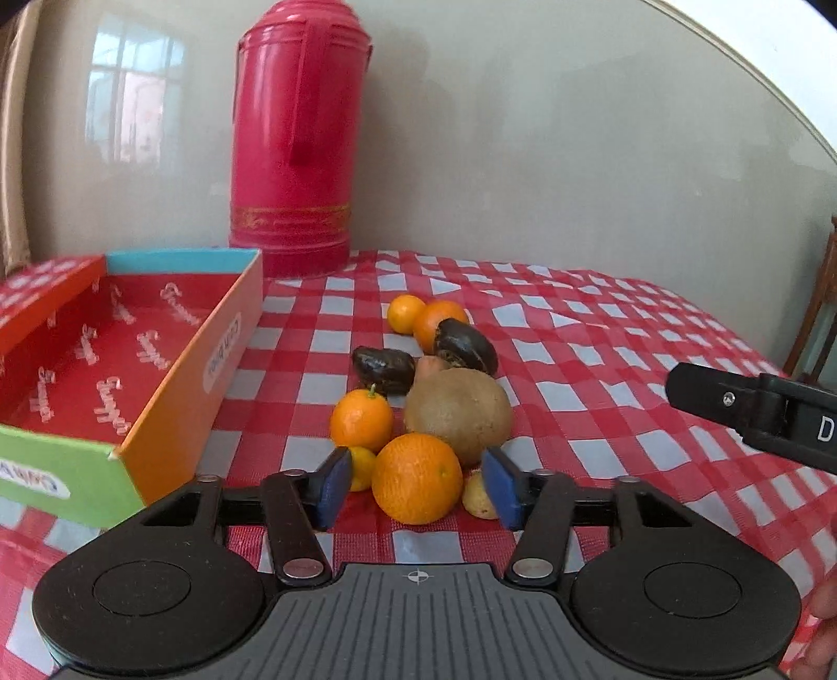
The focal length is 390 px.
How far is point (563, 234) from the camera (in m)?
0.565
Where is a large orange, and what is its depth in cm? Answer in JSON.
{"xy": [417, 475], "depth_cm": 15.0}
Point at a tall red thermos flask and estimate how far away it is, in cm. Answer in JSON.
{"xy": [303, 60], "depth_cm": 25.8}
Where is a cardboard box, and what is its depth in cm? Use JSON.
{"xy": [120, 350], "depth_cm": 23.9}
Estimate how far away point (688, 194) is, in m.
0.542
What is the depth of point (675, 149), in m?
0.499
